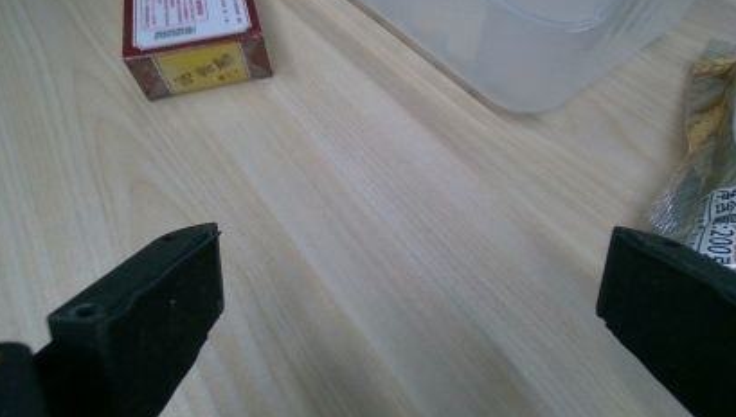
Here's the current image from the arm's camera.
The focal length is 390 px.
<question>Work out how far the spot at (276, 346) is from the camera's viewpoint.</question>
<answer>roughly 12.4cm</answer>
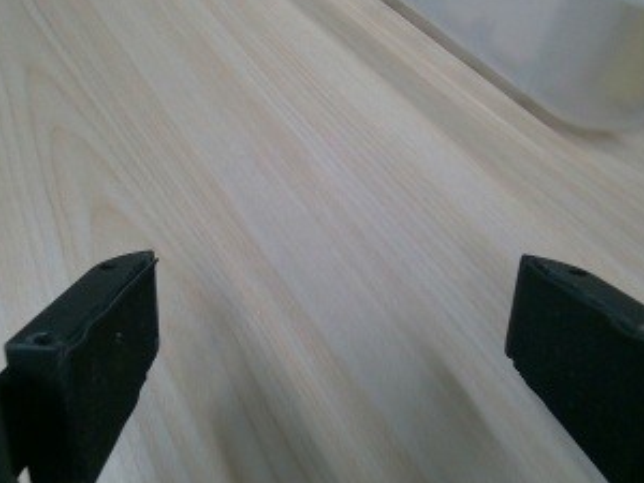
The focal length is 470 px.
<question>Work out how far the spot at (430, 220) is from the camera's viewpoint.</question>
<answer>roughly 14.6cm</answer>
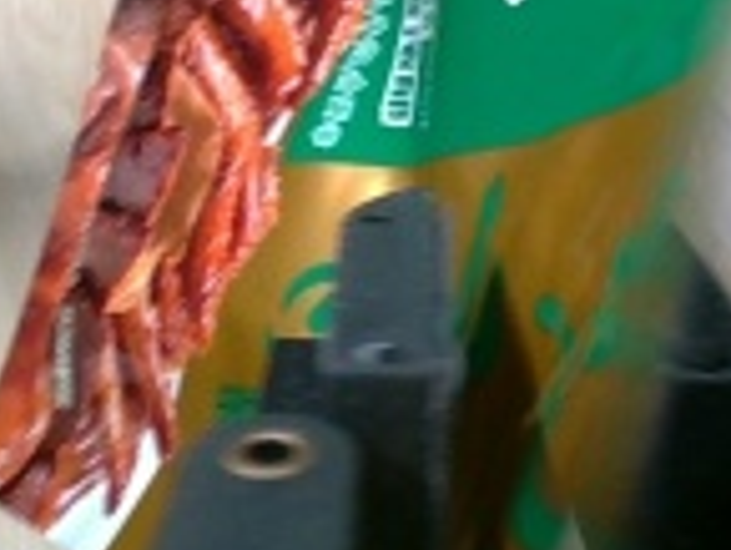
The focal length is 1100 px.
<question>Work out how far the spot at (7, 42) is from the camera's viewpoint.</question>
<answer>roughly 42.5cm</answer>
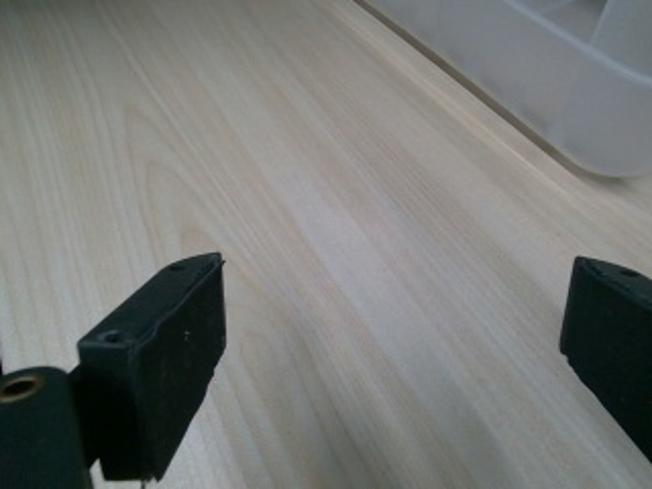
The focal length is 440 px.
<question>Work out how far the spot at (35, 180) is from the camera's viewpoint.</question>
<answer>roughly 19.3cm</answer>
